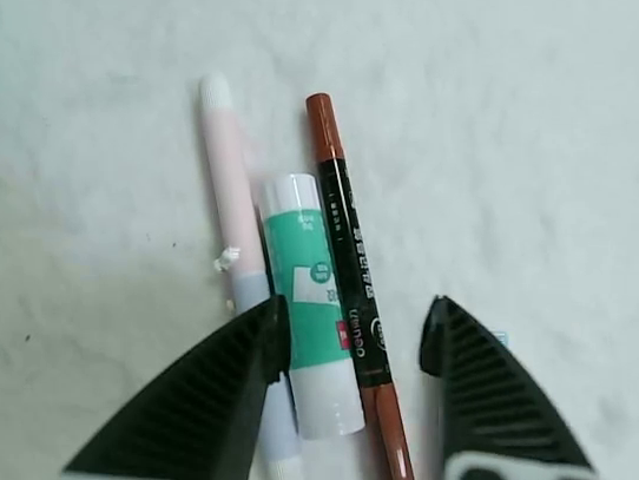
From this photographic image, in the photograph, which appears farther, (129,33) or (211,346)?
(129,33)

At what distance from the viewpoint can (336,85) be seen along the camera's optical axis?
201mm

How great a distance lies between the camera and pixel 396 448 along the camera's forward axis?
16.4 cm

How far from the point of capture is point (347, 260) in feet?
0.578

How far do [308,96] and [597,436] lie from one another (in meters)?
0.155

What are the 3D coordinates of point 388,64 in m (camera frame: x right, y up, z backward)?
(0.026, 0.066, -0.203)

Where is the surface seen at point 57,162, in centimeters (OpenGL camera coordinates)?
(-9.3, 2.8, -19.4)

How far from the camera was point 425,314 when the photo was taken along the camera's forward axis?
7.12 inches

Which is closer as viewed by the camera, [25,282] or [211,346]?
[211,346]

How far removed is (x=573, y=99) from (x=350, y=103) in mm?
84

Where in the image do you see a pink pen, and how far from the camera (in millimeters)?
(225, 209), 185 millimeters

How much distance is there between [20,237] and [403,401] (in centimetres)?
14.2

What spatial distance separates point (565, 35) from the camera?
0.205 metres

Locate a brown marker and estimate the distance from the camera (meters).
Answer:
[349, 269], 0.176 meters

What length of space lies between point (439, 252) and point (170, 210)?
0.096 metres

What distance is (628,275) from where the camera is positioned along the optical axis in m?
0.183

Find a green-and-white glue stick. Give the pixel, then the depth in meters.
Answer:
(311,328), 0.166 meters

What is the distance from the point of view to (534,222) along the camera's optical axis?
0.616 ft

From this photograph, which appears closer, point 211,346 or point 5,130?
point 211,346

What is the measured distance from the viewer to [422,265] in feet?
0.606
